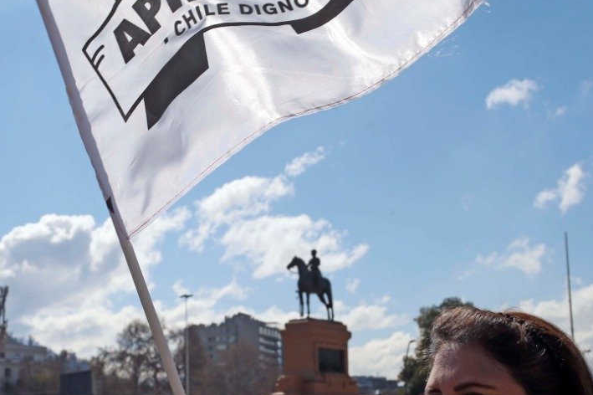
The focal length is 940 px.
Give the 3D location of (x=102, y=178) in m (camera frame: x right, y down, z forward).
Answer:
(-0.54, -0.05, 2.59)

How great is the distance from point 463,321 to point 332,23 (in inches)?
54.0

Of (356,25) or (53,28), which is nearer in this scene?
(53,28)

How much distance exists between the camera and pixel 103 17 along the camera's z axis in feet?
9.39

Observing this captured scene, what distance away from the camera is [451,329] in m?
2.16

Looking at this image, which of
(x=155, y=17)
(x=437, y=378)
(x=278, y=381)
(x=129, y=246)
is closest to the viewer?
(x=437, y=378)

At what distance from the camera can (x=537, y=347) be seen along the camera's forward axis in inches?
81.5

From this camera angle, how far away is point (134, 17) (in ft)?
9.63

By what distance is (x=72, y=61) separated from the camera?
274 cm

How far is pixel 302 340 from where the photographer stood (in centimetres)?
4304

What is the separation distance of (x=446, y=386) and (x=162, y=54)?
1.43 meters

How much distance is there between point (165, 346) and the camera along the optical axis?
2314 millimetres

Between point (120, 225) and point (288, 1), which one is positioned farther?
point (288, 1)

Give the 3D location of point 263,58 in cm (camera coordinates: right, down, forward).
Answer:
(-11, -45, 309)

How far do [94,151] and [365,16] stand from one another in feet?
3.55

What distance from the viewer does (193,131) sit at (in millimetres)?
2901

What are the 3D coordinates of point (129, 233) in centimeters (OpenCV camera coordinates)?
(-48, 10, 271)

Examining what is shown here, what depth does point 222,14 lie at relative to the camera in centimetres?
310

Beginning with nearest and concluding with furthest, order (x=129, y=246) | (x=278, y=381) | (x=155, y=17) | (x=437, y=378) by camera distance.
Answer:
(x=437, y=378) → (x=129, y=246) → (x=155, y=17) → (x=278, y=381)

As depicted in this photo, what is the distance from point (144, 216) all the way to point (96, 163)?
0.23 metres

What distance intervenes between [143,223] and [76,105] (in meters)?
0.39

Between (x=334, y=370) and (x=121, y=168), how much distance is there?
4267 centimetres

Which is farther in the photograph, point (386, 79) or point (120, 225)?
point (386, 79)
